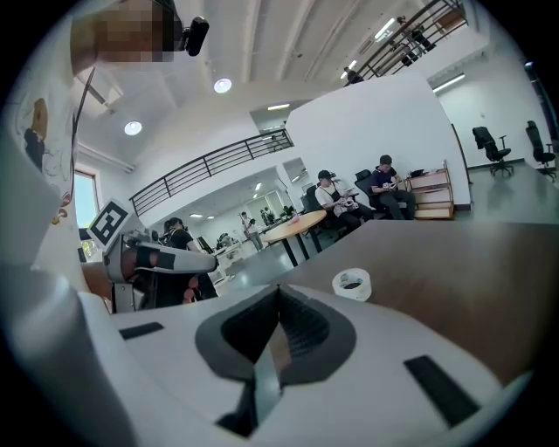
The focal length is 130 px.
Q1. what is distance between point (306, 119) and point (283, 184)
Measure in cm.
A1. 206.4 cm

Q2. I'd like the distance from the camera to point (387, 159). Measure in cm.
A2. 157.8 cm

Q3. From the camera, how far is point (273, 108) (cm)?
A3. 508.8 cm

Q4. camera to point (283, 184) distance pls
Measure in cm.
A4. 371.4 cm

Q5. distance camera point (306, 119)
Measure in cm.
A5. 321.5 cm

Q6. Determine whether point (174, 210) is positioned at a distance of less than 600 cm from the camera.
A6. Yes

